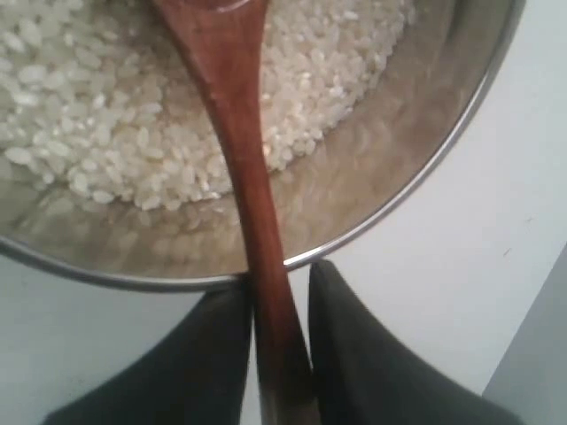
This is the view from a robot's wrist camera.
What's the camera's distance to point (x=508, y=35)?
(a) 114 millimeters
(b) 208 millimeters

a

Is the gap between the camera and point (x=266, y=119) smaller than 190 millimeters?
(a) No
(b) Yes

b

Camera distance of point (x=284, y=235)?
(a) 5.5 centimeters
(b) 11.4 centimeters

b

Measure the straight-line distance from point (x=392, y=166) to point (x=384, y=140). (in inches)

0.4 inches

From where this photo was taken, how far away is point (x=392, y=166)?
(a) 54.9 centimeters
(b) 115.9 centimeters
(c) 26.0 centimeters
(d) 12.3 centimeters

d

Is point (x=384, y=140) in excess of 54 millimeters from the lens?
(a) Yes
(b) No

a

